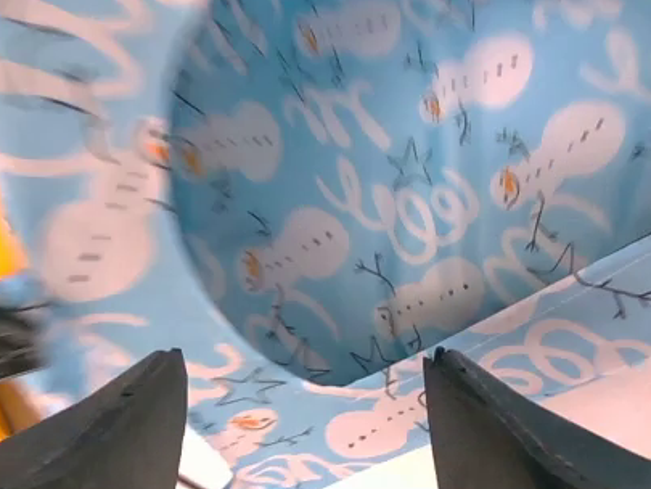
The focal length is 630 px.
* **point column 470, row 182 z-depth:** 30 cm.
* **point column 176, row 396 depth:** 14 cm.
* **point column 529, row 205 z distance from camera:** 29 cm.
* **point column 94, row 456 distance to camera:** 8 cm.
